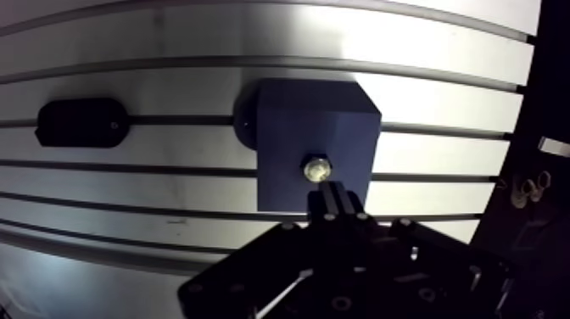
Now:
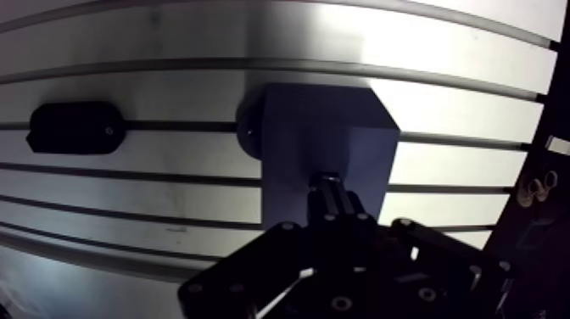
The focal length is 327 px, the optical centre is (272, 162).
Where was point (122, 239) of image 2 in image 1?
[123, 233]
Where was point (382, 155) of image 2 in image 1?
[367, 139]
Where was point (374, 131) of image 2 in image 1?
[358, 116]
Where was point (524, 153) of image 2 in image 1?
[507, 143]
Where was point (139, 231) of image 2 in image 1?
[140, 224]
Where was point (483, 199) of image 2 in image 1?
[469, 188]
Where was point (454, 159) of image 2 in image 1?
[438, 149]
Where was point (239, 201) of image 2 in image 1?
[236, 192]
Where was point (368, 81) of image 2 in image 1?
[354, 76]
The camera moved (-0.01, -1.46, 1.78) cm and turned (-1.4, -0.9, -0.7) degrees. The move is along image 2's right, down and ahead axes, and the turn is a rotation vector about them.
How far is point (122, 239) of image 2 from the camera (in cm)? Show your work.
Same point in image 1: (123, 233)
Lens distortion: too large to triangulate
Depth ≈ 32.0 cm
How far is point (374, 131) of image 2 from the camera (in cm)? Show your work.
Same point in image 1: (358, 116)
Lens distortion: small
Corrected for the turn = (358, 116) rotated by (1.4, 0.9, 0.7) degrees = (364, 109)
Shift in y = 109 - 131 = -22 px
Pixels from centre = 109 - 162 = -53 px
Depth = (focal length · move down - pixels from centre · move ahead) / shift = (327 · (-1.46) - (-53) · 1.78) / (-22) = (-477.42 - (-94.34)) / (-22) = -383.08 / (-22) = 17.4 cm
